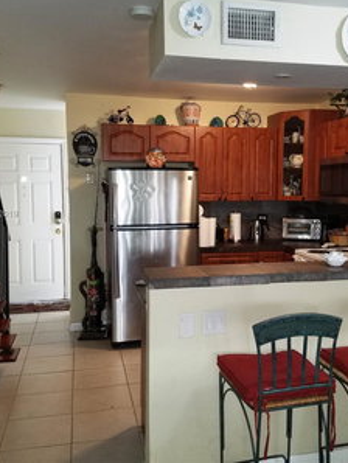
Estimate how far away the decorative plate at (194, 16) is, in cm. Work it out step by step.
Edges: (194, 0), (194, 37)
True span: about 18.8 cm
Span in the image = 37 - 0 = 37 px
Focal length: about 500 px
Depth = focal length * true span / span in the image = 500 * 18.8 / 37 = 254.1 cm
